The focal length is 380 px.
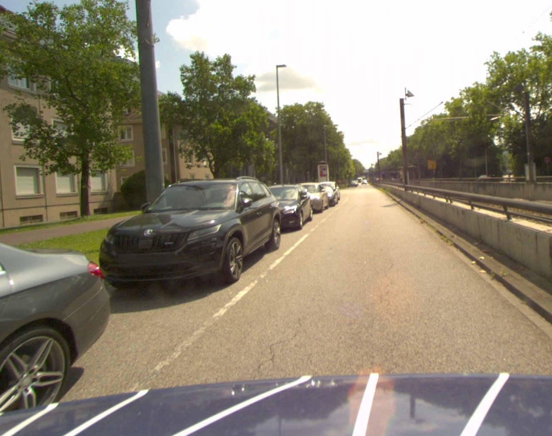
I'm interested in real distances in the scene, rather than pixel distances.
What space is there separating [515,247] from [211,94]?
41613 mm

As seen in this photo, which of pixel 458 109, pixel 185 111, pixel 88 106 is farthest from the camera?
pixel 458 109

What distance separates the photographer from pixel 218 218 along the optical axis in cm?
673

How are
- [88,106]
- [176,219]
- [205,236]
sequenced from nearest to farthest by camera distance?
[205,236] < [176,219] < [88,106]

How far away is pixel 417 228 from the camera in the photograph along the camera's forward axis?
1185cm

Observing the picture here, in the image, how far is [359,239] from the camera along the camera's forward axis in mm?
10317

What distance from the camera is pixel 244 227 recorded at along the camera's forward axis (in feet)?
23.1

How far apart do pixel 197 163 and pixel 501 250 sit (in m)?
49.2

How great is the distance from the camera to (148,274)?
225 inches

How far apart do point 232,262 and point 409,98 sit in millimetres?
21011

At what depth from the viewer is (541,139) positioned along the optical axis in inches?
1509

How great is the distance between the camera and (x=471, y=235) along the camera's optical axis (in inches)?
302

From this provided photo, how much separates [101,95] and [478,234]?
23134 mm

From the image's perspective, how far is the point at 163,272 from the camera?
556 centimetres

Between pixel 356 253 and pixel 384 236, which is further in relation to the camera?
pixel 384 236

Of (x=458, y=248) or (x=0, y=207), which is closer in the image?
(x=458, y=248)

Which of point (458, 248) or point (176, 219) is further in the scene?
point (458, 248)

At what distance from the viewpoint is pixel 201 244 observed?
5.95 meters

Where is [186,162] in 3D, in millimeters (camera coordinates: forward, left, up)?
(49526, 9913, 6681)

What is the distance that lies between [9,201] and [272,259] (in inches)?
1042

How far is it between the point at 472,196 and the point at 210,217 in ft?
113

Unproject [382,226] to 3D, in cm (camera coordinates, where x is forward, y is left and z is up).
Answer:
(1284, -368, -32)

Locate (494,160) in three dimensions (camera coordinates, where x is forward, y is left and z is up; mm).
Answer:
(57997, -36976, 9457)
